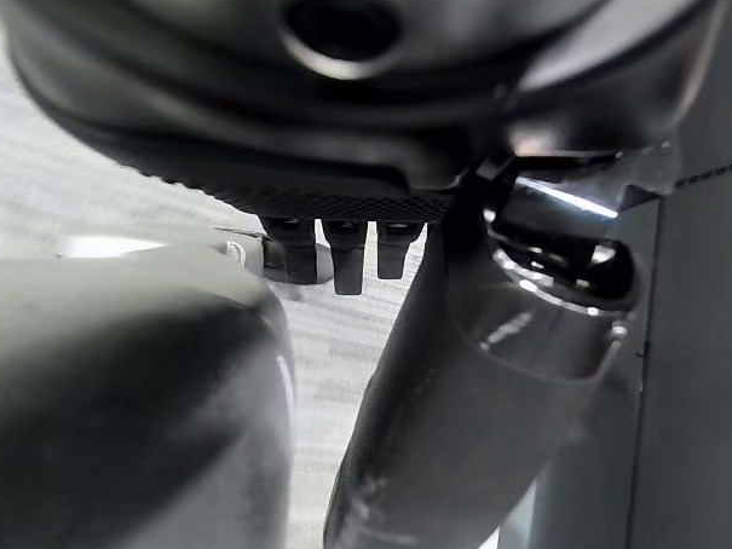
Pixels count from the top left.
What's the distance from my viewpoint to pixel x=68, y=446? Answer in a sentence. Its depth is about 94 millimetres.
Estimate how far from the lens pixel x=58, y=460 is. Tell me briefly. Close to 92 millimetres.
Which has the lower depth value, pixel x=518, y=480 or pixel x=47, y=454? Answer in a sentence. Pixel x=518, y=480 is closer.
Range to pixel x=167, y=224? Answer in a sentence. That's 592 millimetres.
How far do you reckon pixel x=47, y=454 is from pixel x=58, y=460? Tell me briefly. Roughly 3 millimetres.
